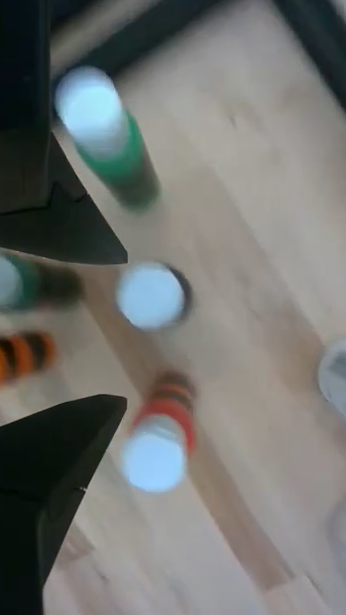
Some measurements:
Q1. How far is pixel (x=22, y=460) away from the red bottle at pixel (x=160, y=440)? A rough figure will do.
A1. About 7 centimetres.

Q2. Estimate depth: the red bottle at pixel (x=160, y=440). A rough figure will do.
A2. It's 13 centimetres away.

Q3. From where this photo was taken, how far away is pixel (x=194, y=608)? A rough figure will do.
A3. About 23 centimetres.

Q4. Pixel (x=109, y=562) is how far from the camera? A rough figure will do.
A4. Estimated at 24 centimetres.

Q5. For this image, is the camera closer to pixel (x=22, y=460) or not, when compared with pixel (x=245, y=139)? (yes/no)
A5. yes

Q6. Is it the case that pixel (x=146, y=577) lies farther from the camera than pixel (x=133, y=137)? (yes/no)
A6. yes

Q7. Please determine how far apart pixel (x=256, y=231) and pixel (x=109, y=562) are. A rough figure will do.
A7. Just about 27 centimetres.

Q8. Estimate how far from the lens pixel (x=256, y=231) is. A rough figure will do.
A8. I'd estimate 23 centimetres.

